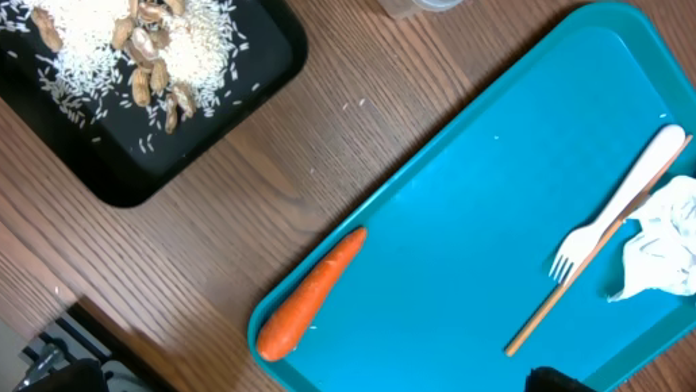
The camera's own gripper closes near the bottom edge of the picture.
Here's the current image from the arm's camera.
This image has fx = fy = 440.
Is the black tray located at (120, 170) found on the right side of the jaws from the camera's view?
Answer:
no
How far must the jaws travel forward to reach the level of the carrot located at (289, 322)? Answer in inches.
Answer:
Still 8.6 in.
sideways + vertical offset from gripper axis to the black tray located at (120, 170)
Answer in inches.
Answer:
You'd move 6.0 in to the left and 1.5 in down.
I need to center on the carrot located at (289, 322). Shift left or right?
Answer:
Confirmed: left.
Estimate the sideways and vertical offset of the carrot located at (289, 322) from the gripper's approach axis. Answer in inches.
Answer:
Aligning the claw with the carrot located at (289, 322) in the gripper's frame takes 0.9 in to the left and 6.1 in down.
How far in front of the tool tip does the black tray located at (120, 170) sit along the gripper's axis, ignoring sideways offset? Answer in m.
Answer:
Around 0.255 m to go.
